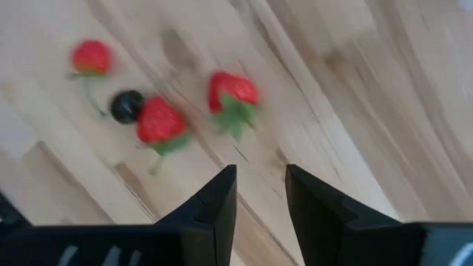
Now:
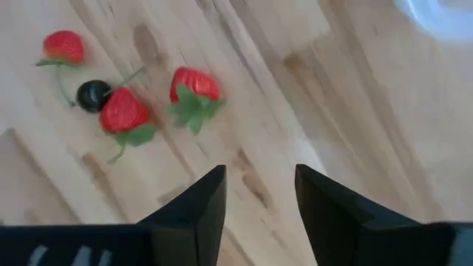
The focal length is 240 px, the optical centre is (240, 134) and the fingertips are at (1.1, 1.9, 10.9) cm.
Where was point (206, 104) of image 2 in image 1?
[250, 110]
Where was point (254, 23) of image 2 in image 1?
[291, 19]
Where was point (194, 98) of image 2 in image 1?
[239, 105]
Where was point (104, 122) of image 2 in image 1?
[141, 133]
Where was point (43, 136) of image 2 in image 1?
[74, 147]
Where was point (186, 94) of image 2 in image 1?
[230, 102]
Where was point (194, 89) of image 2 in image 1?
[237, 95]
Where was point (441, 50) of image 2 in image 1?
out of view
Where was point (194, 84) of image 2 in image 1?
[237, 90]
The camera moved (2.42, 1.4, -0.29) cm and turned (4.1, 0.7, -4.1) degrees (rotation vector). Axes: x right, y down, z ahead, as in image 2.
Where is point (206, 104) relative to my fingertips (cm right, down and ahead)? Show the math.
Same point in image 1: (250, 110)
Lens distortion: small
Without the rotation = (250, 110) rotated by (-4.1, -0.7, 4.1) degrees = (248, 128)
Shift in x = 248 − 206 = 42 px
Pixels from centre = 248 − 240 = 8 px
Depth = (focal length × move right − pixels from centre × move ahead) ÷ shift = (240 × 2.42 − 8 × (-0.29)) ÷ 42 = (580.8 − (-2.32)) ÷ 42 = 583.12 ÷ 42 = 13.9 cm
Right of the camera = (x − centre x) × depth ÷ focal length = (206 − 240) × 13.9 ÷ 240 = -2.0 cm
Down from the camera = (y − centre y) × depth ÷ focal length = (104 − 134) × 13.9 ÷ 240 = -1.7 cm
Offset = (right, down, depth) − fingertips = (-2.0, -1.7, 13.9) − (1.1, 1.9, 10.9) = (-3.1, -3.6, 3.0) cm
Between the fingers? no
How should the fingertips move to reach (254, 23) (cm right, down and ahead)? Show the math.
Same point in image 1: (291, 19)
Lens distortion: small
Without the rotation = (291, 19) rotated by (-4.1, -0.7, 4.1) degrees = (294, 43)
Shift in x = 294 − 254 = 40 px
Pixels from centre = 294 − 240 = 54 px
Depth = (focal length × move right − pixels from centre × move ahead) ÷ shift = (240 × 2.42 − 54 × (-0.29)) ÷ 40 = (580.8 − (-15.66)) ÷ 40 = 596.46 ÷ 40 = 14.9 cm
Right of the camera = (x − centre x) × depth ÷ focal length = (254 − 240) × 14.9 ÷ 240 = 0.9 cm
Down from the camera = (y − centre y) × depth ÷ focal length = (23 − 134) × 14.9 ÷ 240 = -6.9 cm
Offset = (right, down, depth) − fingertips = (0.9, -6.9, 14.9) − (1.1, 1.9, 10.9) = (-0.2, -8.8, 4.0) cm
Between the fingers? no
